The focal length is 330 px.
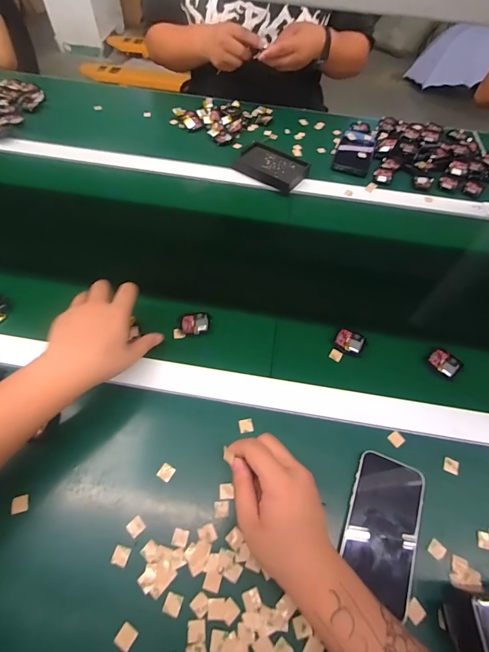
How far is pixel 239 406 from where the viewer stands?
422 mm

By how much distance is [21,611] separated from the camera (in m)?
0.300

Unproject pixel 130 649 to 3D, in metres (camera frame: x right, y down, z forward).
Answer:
(-0.103, 0.294, 0.299)

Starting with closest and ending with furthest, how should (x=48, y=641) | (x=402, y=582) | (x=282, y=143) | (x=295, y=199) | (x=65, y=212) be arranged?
(x=48, y=641), (x=402, y=582), (x=295, y=199), (x=282, y=143), (x=65, y=212)

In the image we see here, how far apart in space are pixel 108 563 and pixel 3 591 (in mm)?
93

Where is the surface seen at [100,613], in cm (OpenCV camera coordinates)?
(-13.5, 27.0, 31.0)

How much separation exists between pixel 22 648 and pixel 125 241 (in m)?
0.899

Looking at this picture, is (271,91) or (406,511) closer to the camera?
(406,511)

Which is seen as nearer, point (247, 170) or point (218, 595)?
point (218, 595)

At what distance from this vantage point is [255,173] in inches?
25.77

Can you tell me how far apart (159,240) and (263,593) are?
93.9 centimetres

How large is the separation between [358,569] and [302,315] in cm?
82.6

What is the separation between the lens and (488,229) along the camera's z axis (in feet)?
2.390

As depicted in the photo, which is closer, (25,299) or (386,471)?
(386,471)

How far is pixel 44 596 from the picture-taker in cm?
30.9

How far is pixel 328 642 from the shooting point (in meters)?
0.264

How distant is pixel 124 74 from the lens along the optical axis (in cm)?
216.5

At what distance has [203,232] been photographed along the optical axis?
1062 millimetres

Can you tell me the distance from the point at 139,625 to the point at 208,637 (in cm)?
6.6

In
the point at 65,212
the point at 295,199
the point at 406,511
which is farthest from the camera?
the point at 65,212

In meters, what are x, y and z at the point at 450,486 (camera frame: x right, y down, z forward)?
(0.238, 0.186, 0.382)

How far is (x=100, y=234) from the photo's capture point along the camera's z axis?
928 mm

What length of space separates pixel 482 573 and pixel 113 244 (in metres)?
1.026
